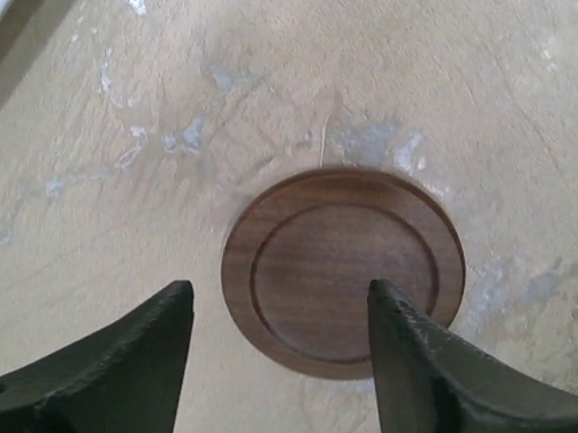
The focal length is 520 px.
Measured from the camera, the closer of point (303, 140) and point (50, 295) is point (303, 140).
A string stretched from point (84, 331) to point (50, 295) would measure 2.0 cm.
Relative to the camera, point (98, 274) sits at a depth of 20.8 cm.
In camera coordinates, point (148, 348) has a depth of 10.7 cm.
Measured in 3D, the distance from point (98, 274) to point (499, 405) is 17.5 cm.
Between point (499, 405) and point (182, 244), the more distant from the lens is point (182, 244).
